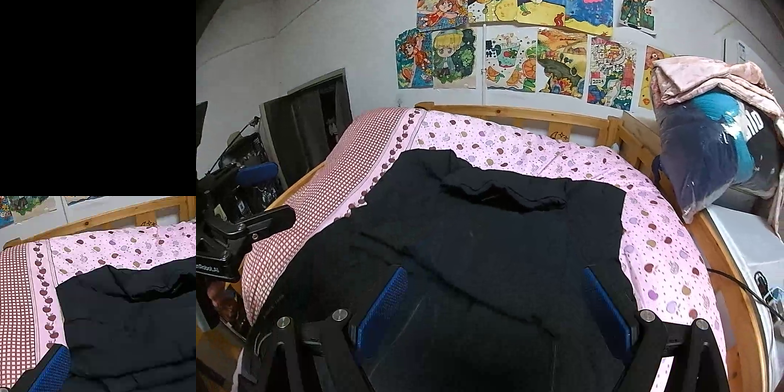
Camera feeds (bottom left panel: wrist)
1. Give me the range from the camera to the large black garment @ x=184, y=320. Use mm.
287 millimetres
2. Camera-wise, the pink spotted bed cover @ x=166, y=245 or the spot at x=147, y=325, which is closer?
the spot at x=147, y=325
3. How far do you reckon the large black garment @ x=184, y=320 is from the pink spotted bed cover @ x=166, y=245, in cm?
39.4 centimetres
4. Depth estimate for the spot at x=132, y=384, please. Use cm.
26.6 centimetres
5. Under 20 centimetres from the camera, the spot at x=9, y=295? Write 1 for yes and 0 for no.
0
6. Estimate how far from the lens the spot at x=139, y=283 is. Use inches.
18.2 inches
